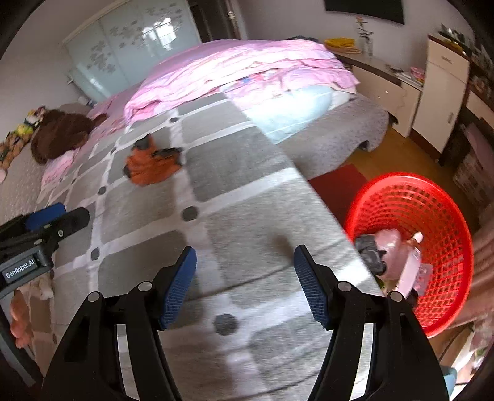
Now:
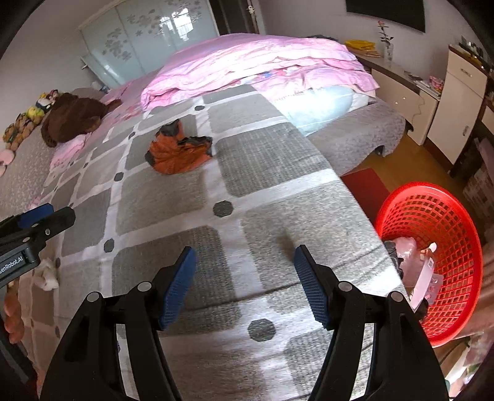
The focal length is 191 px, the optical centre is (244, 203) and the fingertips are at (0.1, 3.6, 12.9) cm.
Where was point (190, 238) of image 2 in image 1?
[162, 242]
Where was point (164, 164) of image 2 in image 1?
[139, 176]
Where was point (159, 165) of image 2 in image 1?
[135, 177]
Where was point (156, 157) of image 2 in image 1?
[133, 170]
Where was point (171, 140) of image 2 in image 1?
[145, 154]
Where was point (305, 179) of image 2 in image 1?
[266, 180]
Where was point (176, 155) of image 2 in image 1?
[150, 167]
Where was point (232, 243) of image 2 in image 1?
[198, 244]
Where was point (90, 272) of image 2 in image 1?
[80, 279]
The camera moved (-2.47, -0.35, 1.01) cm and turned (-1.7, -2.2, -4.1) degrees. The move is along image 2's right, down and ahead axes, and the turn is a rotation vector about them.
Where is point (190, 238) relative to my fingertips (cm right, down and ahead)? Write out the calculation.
Same point in image 1: (162, 242)
Lens distortion: too large to triangulate
Depth ≈ 14.5 cm
Right of the camera ≈ -4.3 cm
Down from the camera ≈ 2.8 cm
From the fingertips = (right, down, depth) - fingertips = (-4.3, 2.8, 14.5) - (0.1, 3.6, 12.9) = (-4.4, -0.8, 1.6) cm
Between the fingers? no
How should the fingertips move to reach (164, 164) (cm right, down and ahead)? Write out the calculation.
Same point in image 1: (139, 176)
Lens distortion: too large to triangulate
Depth ≈ 18.5 cm
Right of the camera ≈ -8.5 cm
Down from the camera ≈ -4.1 cm
From the fingertips = (right, down, depth) - fingertips = (-8.5, -4.1, 18.5) - (0.1, 3.6, 12.9) = (-8.6, -7.7, 5.6) cm
Between the fingers? no
